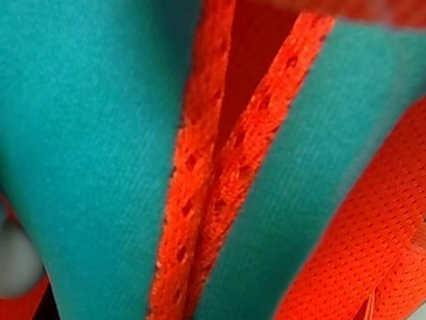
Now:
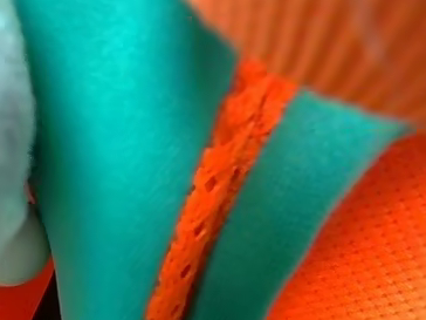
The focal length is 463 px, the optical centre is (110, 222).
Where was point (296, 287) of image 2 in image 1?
hidden
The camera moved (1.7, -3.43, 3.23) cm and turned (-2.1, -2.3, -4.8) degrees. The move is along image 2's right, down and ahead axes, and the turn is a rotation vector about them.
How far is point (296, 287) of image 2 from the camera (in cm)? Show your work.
Match in image 1: hidden, so can't triangulate
Estimated depth ≈ 12.5 cm
